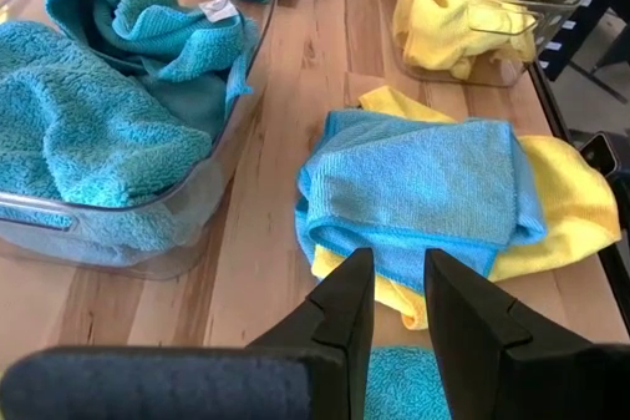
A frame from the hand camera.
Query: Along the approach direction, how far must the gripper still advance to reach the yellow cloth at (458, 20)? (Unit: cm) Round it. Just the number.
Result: 31
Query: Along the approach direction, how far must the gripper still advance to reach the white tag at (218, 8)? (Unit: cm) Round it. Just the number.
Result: 20
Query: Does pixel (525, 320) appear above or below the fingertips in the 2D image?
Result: Below
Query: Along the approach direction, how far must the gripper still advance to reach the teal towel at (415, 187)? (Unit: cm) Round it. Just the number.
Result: 17
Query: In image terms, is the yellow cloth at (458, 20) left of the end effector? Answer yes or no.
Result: No
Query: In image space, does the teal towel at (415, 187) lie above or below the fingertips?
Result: Above
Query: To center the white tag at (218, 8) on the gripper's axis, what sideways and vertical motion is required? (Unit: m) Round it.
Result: 0.11 to the left / 0.08 up
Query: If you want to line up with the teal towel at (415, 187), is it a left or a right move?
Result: right
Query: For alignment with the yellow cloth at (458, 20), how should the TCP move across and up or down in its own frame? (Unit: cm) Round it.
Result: 7 to the right / 8 up
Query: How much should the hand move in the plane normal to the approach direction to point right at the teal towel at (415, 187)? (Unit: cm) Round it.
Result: 2 to the right / 3 down
